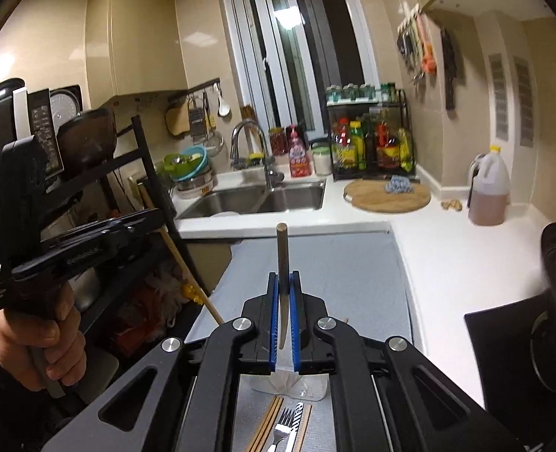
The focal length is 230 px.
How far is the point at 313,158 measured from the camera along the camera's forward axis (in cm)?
113.9

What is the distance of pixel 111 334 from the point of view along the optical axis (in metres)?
0.61

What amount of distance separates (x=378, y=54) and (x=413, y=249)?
38.86 inches

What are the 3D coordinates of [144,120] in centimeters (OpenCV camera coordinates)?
(-78.5, -61.4, 107.7)

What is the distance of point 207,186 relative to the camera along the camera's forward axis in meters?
1.28

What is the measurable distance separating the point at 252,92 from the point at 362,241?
1.08 metres

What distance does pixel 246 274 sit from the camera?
0.65 meters

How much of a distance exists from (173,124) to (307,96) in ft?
2.74

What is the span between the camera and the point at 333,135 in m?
1.02

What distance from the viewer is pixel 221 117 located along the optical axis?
1.19 meters

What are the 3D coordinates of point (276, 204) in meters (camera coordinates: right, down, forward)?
(-0.006, -0.102, 1.105)

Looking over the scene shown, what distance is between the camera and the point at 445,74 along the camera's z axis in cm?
45.0

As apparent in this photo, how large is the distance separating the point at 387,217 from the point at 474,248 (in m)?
0.30

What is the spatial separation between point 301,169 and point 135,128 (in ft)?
2.71

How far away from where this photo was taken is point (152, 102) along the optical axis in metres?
1.09

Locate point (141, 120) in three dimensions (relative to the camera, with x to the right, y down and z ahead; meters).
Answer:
(-0.790, -0.604, 1.053)

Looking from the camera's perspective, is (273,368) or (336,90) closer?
(273,368)

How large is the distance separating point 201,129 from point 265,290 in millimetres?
1091

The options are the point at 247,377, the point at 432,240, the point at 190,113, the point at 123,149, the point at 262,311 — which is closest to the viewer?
the point at 262,311

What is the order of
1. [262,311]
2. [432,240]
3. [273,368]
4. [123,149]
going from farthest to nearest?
1. [123,149]
2. [432,240]
3. [262,311]
4. [273,368]

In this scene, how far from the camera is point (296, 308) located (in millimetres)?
91

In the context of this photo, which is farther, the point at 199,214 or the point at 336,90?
the point at 199,214

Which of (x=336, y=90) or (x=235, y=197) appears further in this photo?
(x=235, y=197)
